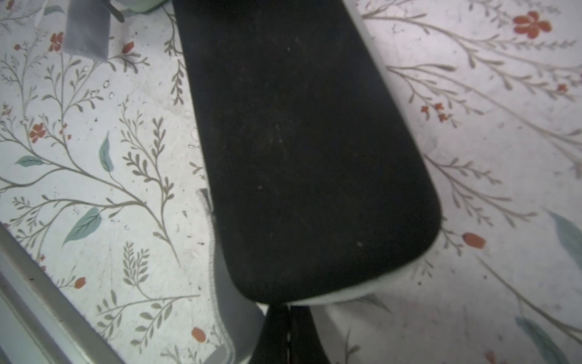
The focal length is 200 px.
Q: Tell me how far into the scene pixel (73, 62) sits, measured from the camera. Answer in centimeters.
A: 16.7 centimeters.
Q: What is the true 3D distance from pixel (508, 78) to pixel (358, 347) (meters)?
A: 0.135 meters.
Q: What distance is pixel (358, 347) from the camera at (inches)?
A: 3.5 inches.
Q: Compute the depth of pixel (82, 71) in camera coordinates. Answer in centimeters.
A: 16.3 centimeters.
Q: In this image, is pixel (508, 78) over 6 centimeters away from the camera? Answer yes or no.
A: Yes.
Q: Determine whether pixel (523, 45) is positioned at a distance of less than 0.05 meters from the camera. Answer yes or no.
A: No.
